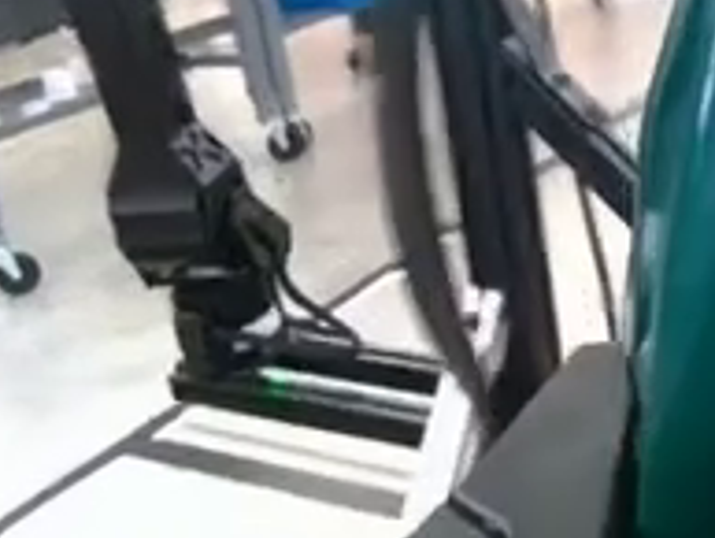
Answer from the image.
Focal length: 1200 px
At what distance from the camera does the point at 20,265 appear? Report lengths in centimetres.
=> The z-distance from the camera to the point at 20,265 is 361.6 centimeters.
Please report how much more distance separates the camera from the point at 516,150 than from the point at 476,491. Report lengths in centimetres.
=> The distance from the camera to the point at 516,150 minus the distance to the point at 476,491 comes out to 50.4 centimeters.
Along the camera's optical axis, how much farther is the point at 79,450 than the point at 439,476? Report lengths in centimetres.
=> Depth-wise, the point at 79,450 exceeds the point at 439,476 by 207.3 centimeters.
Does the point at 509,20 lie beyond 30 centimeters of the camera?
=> yes
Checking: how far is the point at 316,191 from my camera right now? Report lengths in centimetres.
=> In camera coordinates, the point at 316,191 has a depth of 386.8 centimeters.
